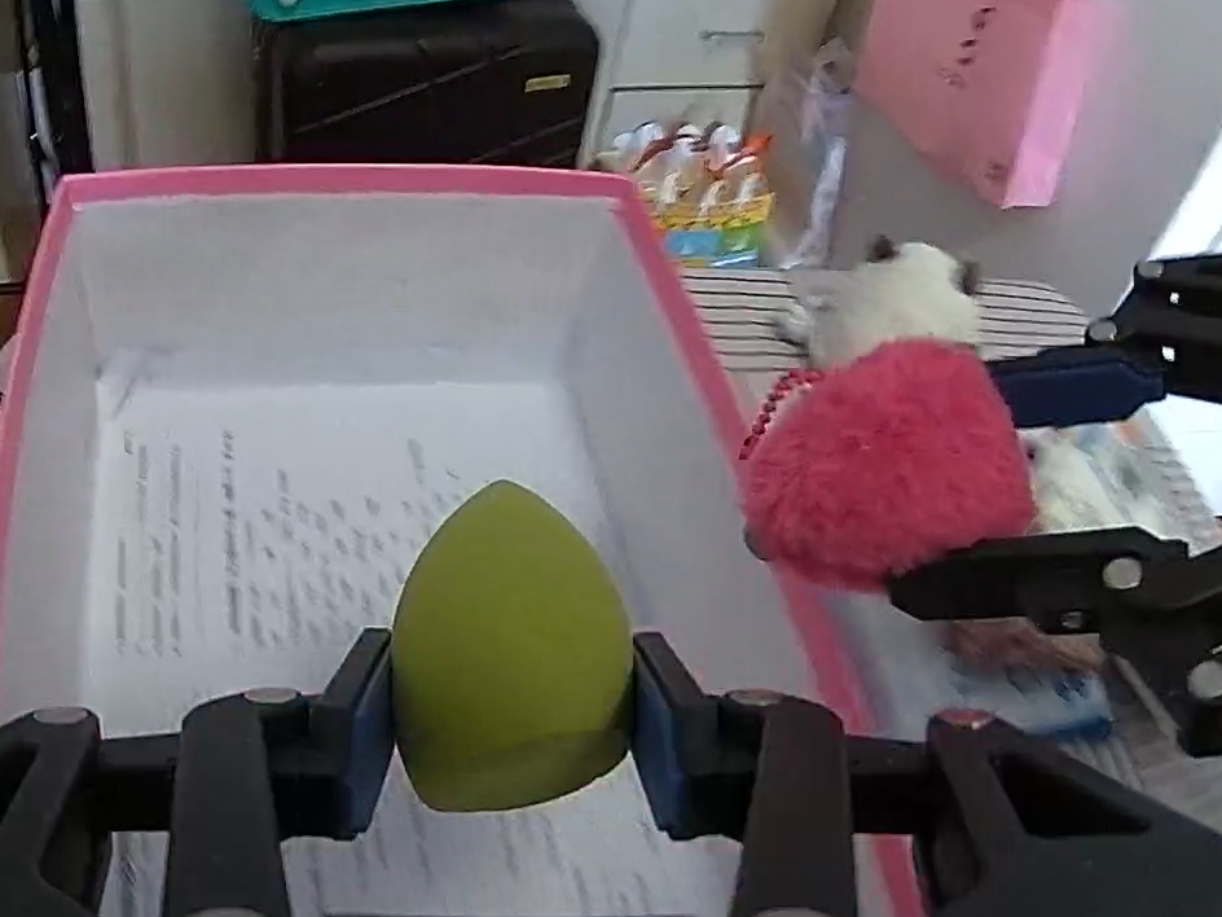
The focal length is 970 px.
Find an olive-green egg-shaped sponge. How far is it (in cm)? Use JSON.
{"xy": [509, 656], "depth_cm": 13.9}
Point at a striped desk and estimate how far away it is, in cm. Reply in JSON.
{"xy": [1018, 305], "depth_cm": 53.2}
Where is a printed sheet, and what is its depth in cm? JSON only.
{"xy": [293, 538], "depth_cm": 34.6}
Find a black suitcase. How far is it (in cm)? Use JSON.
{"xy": [429, 78], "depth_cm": 91.4}
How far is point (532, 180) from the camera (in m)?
0.337
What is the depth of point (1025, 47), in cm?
86.8
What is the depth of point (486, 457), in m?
0.384
